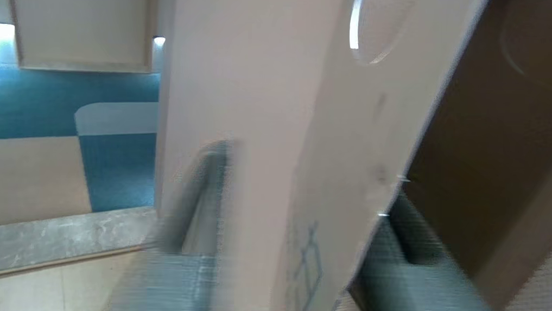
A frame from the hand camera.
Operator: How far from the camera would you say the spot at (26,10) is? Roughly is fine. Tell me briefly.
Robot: 88 inches from the camera.
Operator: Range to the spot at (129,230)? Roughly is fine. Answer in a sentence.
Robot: That's 50 inches.
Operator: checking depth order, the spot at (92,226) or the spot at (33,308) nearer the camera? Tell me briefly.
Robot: The spot at (33,308), by the look of it.
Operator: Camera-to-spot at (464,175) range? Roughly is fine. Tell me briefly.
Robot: Roughly 5 inches from the viewpoint.
